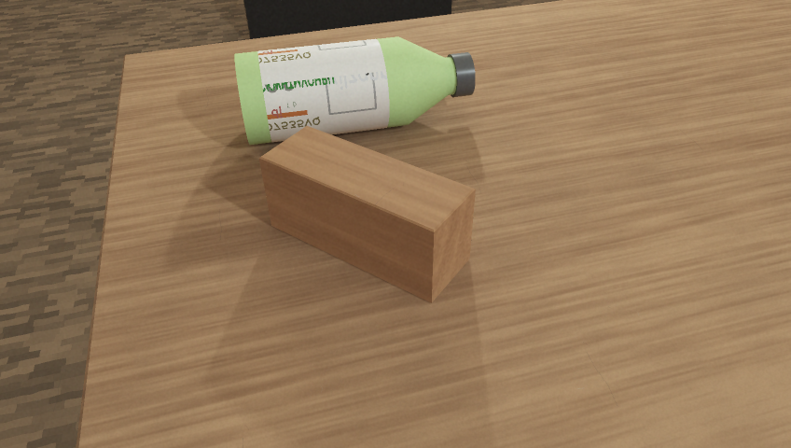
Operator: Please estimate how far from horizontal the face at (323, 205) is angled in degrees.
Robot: Approx. 90°
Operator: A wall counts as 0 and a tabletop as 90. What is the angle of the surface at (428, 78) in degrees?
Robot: Approx. 24°
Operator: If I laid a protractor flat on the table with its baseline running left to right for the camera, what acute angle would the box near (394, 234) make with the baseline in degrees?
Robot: Approx. 34°
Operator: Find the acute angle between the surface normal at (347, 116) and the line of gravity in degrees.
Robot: Approx. 81°
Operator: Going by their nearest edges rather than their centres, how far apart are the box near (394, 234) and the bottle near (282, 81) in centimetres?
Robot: Approx. 4.3 cm
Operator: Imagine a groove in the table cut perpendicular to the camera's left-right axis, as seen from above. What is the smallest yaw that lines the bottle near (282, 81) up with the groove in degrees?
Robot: Approx. 78°
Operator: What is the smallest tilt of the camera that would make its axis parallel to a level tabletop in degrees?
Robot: Approx. 40°
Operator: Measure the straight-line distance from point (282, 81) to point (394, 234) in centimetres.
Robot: Approx. 14.9 cm
